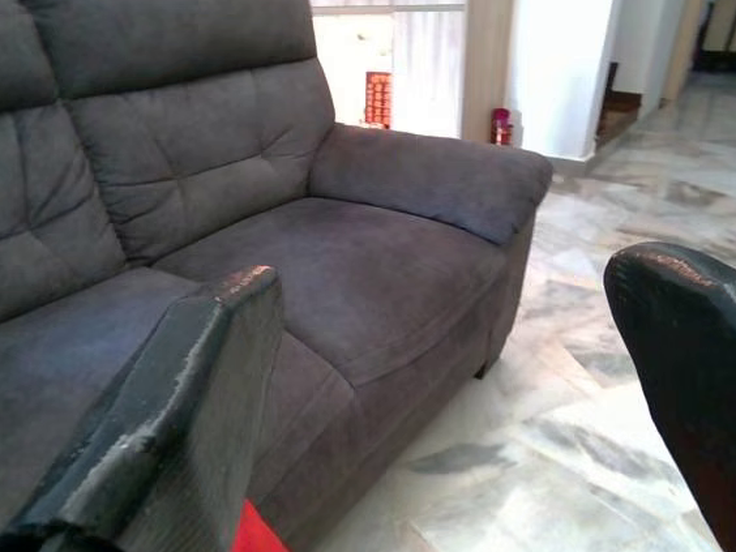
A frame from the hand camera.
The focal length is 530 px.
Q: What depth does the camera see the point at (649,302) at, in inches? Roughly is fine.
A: 3 inches
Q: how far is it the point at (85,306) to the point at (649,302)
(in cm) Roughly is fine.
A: 92 centimetres
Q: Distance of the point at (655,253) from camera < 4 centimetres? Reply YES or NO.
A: NO
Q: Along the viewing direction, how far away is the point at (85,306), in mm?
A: 850 millimetres
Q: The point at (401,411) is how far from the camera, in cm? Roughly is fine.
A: 89 centimetres
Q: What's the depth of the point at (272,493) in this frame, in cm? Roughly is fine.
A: 65 centimetres
